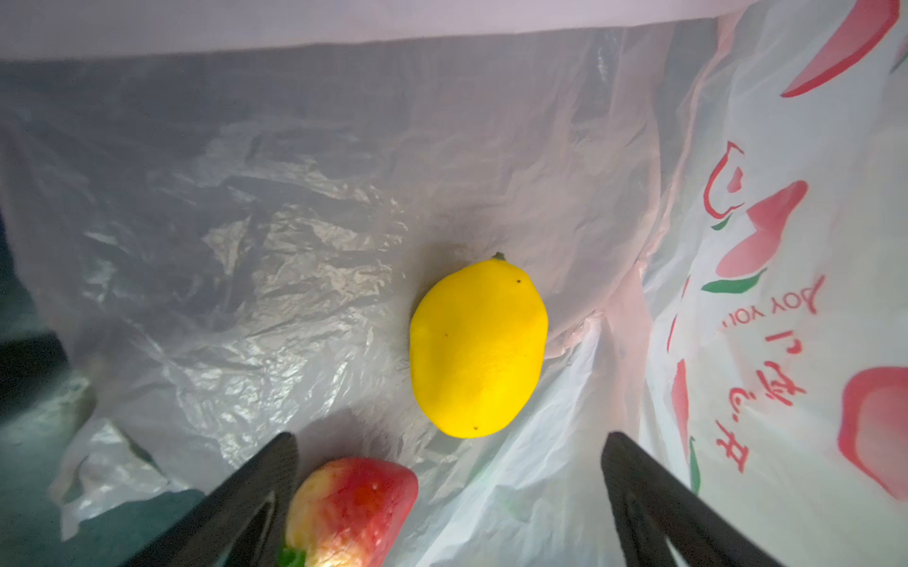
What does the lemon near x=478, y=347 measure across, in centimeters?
6.9 centimeters.
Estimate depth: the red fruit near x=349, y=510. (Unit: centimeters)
13.3 centimeters.
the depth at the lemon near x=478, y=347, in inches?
5.3 inches.
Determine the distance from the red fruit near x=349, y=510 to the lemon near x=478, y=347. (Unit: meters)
0.084 meters.
